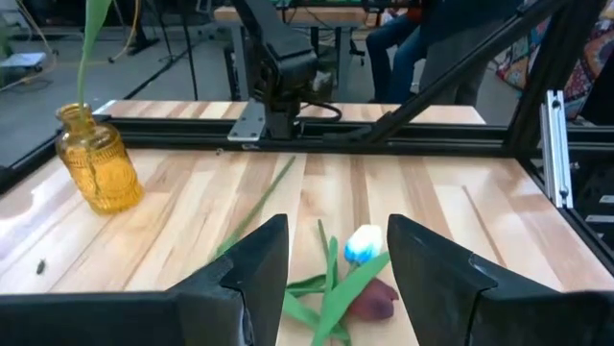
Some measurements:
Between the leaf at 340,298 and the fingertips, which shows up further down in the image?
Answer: The leaf at 340,298 is further down in the image.
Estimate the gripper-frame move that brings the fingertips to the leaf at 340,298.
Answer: It's 1.3 cm right, 12.2 cm down and 10.4 cm forward.
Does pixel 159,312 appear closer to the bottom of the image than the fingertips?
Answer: Yes.
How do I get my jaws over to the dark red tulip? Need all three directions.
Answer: 4.0 cm right, 13.4 cm down and 10.7 cm forward in the hand's frame.
